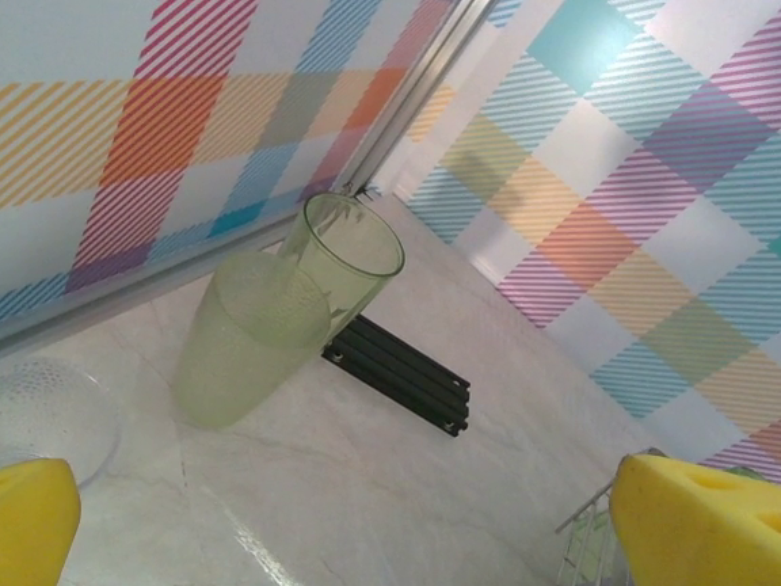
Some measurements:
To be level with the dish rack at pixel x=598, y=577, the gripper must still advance 166mm.
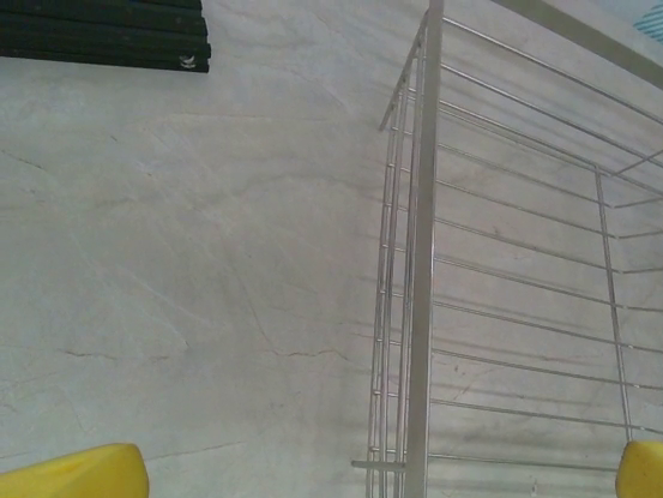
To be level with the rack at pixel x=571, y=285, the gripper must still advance 279mm.
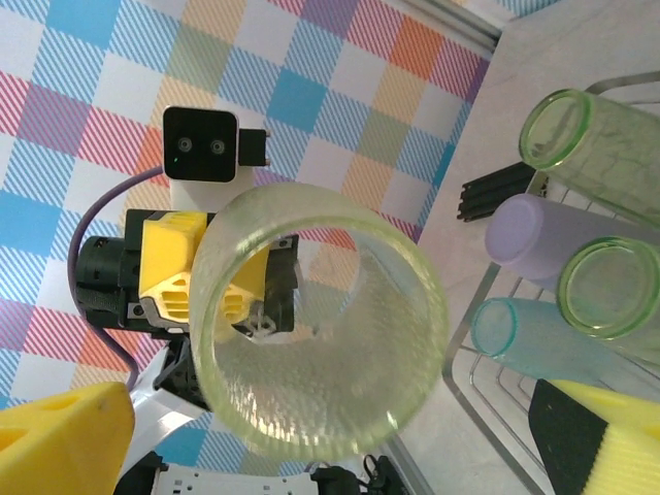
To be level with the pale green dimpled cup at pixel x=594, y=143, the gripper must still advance 219mm.
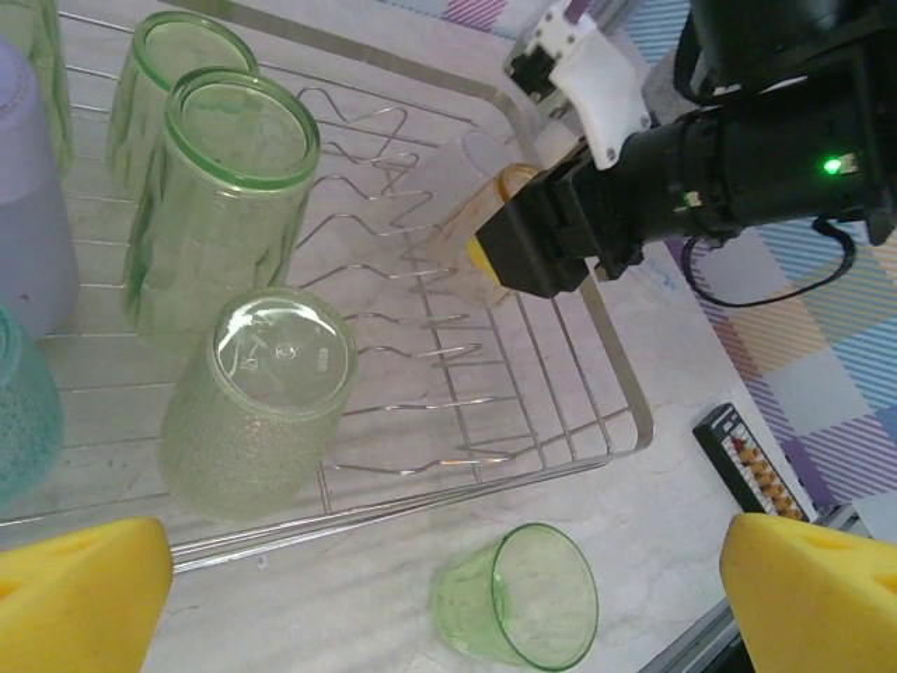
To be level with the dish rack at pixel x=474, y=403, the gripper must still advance 295mm.
